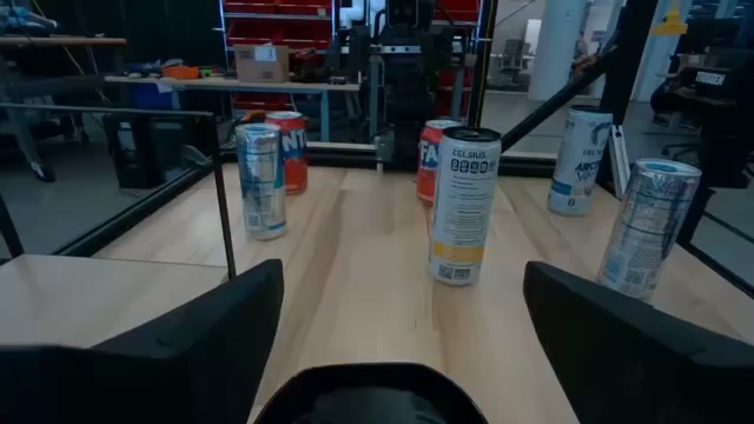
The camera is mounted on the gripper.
Give me the depth of the white can located at column 587, row 123. Measure in mm. Number only.
521
Along its longest axis, how long is the white can located at column 587, row 123 (mm)? Number only.
158
